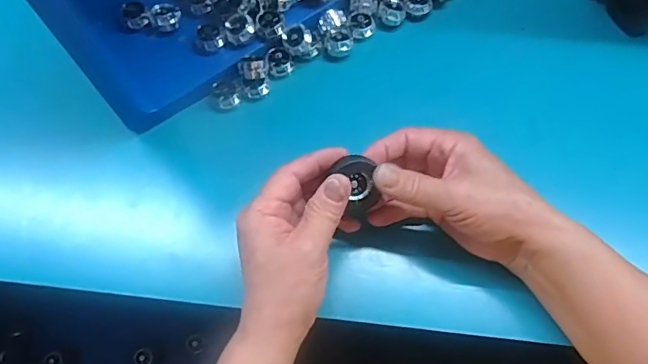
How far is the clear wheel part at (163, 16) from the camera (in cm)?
42.7
